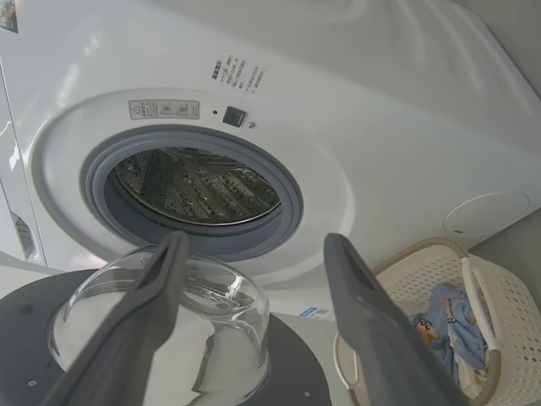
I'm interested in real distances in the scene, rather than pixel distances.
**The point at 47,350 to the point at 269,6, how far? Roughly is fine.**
About 439 millimeters

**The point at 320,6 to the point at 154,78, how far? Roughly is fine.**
About 215 millimeters

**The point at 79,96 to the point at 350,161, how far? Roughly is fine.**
About 313 millimeters

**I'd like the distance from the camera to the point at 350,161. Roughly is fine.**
About 425 millimeters

